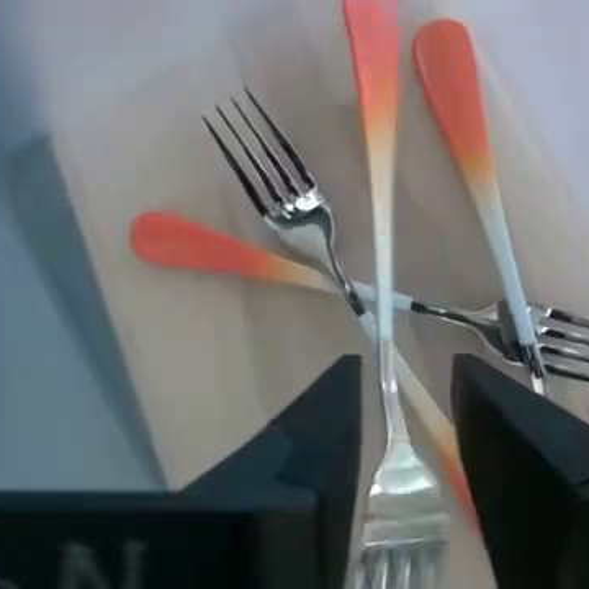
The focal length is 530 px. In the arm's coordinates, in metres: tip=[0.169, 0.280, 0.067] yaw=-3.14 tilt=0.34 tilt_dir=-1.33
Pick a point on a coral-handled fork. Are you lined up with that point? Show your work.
Coral-handled fork: pixel (445, 59)
Going straight down, the gripper lands at: (418, 338)
Offset right in the picture ≈ 0.008 m
Offset up in the picture ≈ 0.093 m
Picture right, in the arm's axes = (cos(yaw), sin(yaw)) = (cos(-3.14), sin(-3.14)) = (-1.000, -0.002)
Picture up, in the arm's axes = (-sin(yaw), cos(yaw)) = (0.002, -1.000)
Move = offset right × picture right + offset up × picture up = 0.008 × (-1.000, -0.002) + 0.093 × (0.002, -1.000) = (-0.008, -0.093) m
Goal = tip + move = (0.169, 0.280) + (-0.008, -0.093) = (0.161, 0.187) m
Distance to move = √((-0.008)² + (-0.093)²) = 0.093 m
Lined up (within 0.02 m)? 0.093 ≥ 0.02, so no
